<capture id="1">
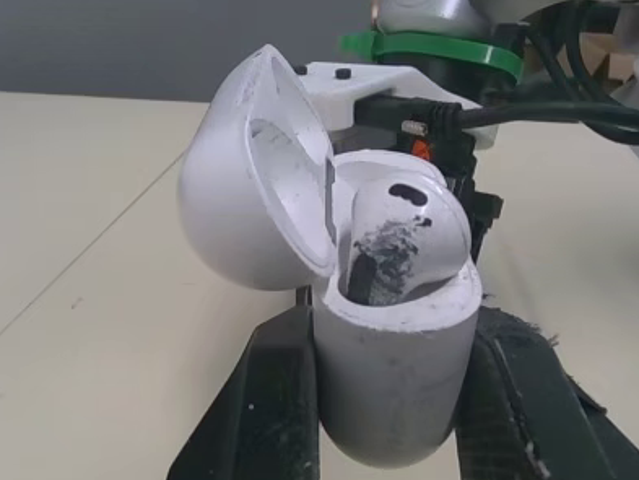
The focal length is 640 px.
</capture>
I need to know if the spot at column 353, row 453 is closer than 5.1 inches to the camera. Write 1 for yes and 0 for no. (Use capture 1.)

1

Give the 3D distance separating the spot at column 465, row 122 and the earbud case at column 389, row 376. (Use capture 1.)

6.3 inches

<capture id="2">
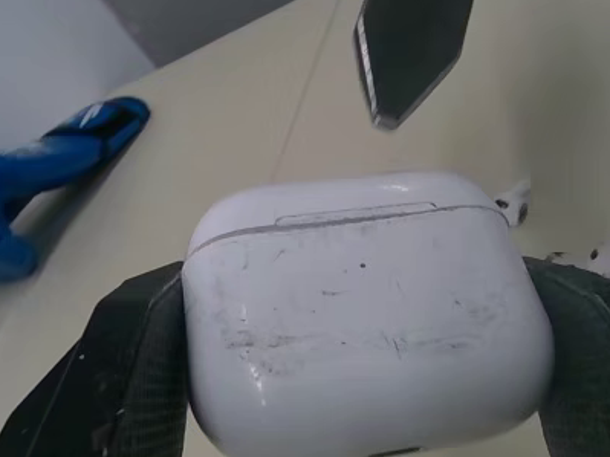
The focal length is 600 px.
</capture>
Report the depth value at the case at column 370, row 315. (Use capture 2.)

3.1 inches

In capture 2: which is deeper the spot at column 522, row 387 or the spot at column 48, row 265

the spot at column 48, row 265

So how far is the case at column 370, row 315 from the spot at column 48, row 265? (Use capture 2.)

21.0 inches

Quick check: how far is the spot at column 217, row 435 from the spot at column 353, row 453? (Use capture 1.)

1.0 inches

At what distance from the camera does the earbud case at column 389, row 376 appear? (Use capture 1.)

2.9 inches

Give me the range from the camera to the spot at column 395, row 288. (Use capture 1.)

2.8 inches

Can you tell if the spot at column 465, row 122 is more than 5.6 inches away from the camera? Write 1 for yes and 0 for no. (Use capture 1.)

1

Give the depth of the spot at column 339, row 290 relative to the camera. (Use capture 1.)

2.9 inches

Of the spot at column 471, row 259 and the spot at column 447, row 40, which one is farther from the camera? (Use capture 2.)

the spot at column 447, row 40

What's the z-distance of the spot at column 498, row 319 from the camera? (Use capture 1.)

3.1 inches

